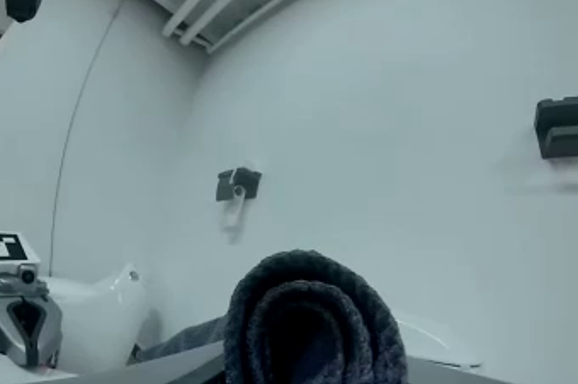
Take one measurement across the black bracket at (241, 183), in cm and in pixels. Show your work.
Real size ~ 17.3 cm
Edges: (219, 185), (259, 182)
Size in pixels = sqrt((259 - 219)**2 + (185 - 182)**2) = 40 px
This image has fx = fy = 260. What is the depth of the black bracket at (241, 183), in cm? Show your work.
Depth = focal length * real size / size in pixels = 260 * 17.3 / 40 = 112.5 cm
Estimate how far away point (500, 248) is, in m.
0.460
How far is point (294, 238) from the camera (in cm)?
85.3
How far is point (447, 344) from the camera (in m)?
0.268
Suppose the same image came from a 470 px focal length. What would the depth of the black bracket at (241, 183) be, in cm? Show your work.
Depth = focal length * real size / size in pixels = 470 * 17.3 / 40 = 203.3 cm
